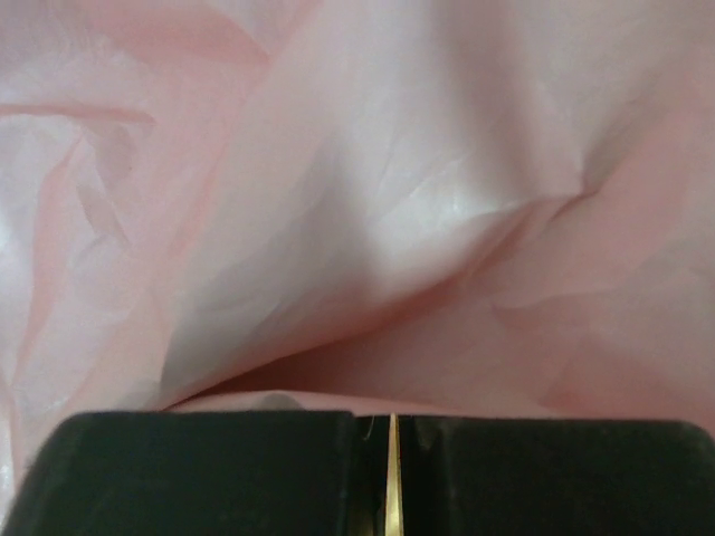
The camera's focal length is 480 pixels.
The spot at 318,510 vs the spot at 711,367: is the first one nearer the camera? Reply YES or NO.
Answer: YES.
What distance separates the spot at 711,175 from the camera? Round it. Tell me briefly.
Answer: The depth at the spot at 711,175 is 9cm.
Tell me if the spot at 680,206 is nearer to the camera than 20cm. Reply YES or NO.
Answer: YES.
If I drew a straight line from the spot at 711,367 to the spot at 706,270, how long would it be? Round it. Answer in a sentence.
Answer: Measured point to point, the spot at 711,367 and the spot at 706,270 are 2cm apart.
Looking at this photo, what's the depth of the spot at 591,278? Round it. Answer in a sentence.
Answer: Relative to the camera, the spot at 591,278 sits at a depth of 10cm.
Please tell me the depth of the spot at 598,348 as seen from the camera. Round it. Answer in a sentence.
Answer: From where the picture was taken, the spot at 598,348 is about 9cm away.
